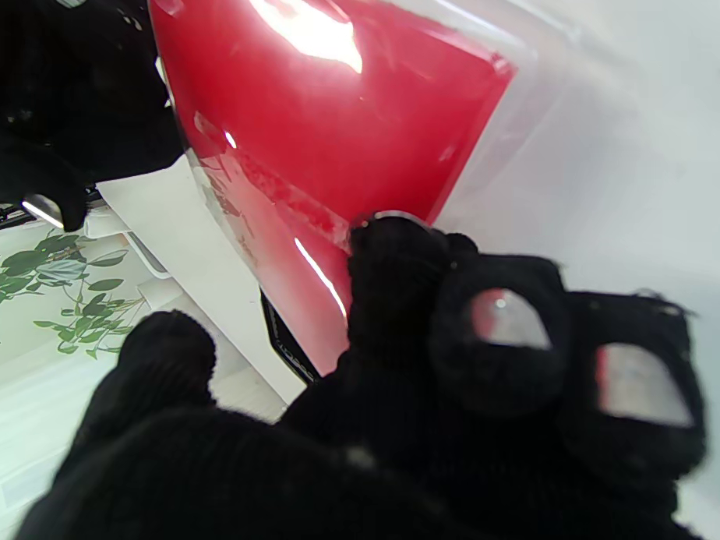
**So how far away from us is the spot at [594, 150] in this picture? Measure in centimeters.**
13.8 cm.

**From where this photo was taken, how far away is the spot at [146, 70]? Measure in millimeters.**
190 mm.

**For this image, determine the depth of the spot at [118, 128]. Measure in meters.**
0.196 m.

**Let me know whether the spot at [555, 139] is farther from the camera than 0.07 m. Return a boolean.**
True

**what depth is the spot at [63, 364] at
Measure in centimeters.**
76.2 cm.

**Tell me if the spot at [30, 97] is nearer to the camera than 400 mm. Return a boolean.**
True

